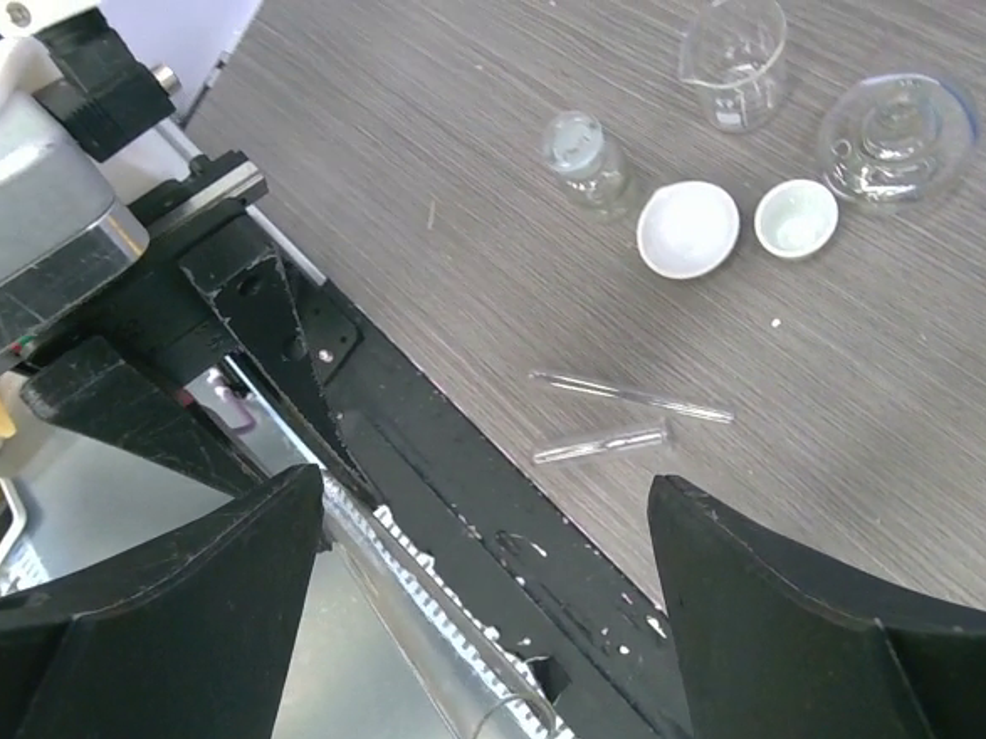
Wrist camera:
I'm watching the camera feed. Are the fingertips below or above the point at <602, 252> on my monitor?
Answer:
In the picture, the fingertips are below the point at <602, 252>.
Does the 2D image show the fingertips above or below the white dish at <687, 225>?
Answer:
The fingertips appear below the white dish at <687, 225> in the 2D image.
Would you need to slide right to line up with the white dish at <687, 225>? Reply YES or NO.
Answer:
YES
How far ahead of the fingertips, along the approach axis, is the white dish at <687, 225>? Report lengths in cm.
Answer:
The along-axis distance from the fingertips to the white dish at <687, 225> works out to 28.6 centimeters.
